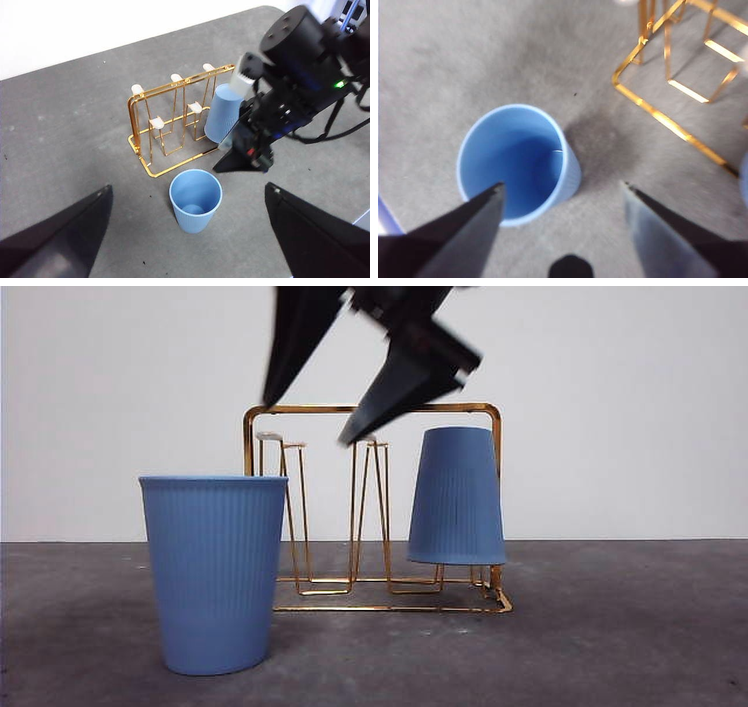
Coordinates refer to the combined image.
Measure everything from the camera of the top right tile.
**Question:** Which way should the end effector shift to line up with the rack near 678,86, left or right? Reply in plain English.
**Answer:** Aligning the TCP with the rack near 678,86 requires a shift to the right.

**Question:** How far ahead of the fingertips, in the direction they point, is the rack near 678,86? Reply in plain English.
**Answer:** The forward distance from the fingertips along the gripper's pointing direction to the rack near 678,86 is 149 mm.

